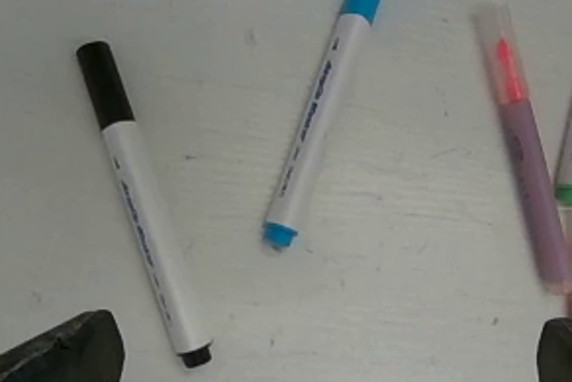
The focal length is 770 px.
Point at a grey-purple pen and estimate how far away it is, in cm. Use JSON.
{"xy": [496, 34], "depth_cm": 31.2}
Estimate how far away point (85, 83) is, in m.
0.281
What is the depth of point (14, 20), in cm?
27.6
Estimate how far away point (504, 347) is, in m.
0.317
